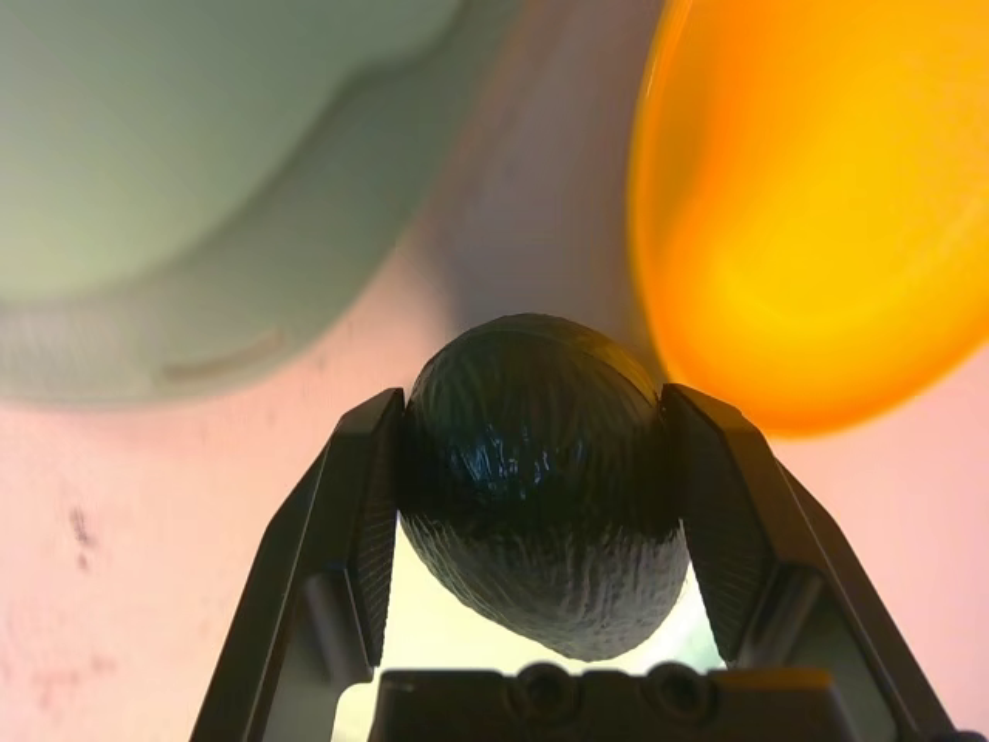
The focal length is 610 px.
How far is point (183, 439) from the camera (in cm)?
15.3
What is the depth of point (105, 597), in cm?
16.8
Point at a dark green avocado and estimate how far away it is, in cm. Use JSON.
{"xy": [536, 503], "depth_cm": 10.1}
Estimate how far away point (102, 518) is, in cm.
15.6
